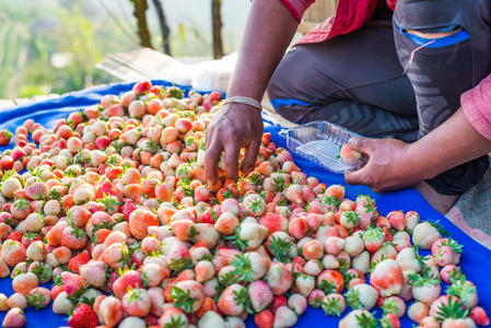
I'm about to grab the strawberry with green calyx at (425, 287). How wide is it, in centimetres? Something like 3.3 centimetres.
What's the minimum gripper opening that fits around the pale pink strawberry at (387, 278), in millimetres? Best guess: 39 millimetres.
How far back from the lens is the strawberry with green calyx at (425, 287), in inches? That's 32.4 inches.
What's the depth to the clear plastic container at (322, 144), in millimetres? Approximately 1187 millimetres.
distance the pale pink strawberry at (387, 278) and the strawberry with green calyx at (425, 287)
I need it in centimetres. 4.8 centimetres
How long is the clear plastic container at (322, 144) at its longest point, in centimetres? 15.6 centimetres.
